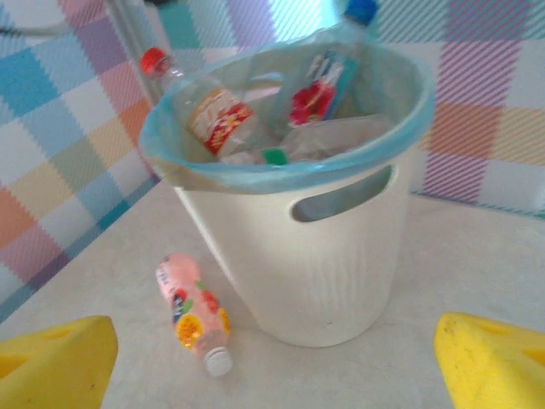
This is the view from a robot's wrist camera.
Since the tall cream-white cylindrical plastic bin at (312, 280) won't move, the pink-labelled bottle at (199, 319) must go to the right in the image to meet it.
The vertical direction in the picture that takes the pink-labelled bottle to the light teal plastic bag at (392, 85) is up.
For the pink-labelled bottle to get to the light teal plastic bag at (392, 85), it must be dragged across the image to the right.
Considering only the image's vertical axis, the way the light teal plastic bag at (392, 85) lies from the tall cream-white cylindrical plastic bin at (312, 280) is up.
